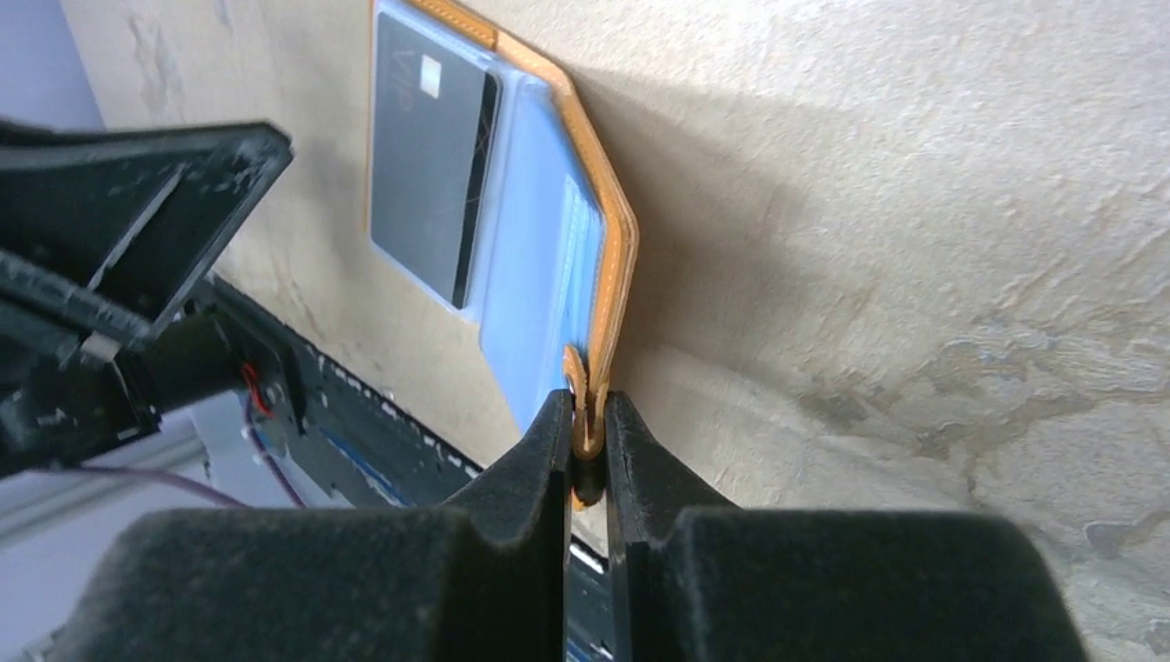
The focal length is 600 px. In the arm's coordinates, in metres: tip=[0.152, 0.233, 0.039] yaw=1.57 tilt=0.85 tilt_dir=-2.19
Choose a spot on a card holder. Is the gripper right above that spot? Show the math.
Card holder: pixel (617, 262)
Where the gripper would land: (669, 357)
Error right in the picture ≈ 0.005 m (as if seen from straight overhead; perspective puts the point's pixel left of the landing spot)
Error up in the picture ≈ 0.036 m
Picture right, in the arm's axes = (cos(yaw), sin(yaw)) = (cos(1.57), sin(1.57)) = (0.001, 1.000)
Picture up, in the arm's axes = (-sin(yaw), cos(yaw)) = (-1.000, 0.001)
Move = error right × picture right + error up × picture up = 0.005 × (0.001, 1.000) + 0.036 × (-1.000, 0.001) = (-0.036, 0.005) m
New position = tip + move = (0.152, 0.233) + (-0.036, 0.005) = (0.116, 0.238) m
Distance to move = √((-0.036)² + 0.005²) = 0.036 m
Lined up (within 0.02 m)? 0.036 ≥ 0.02, so no
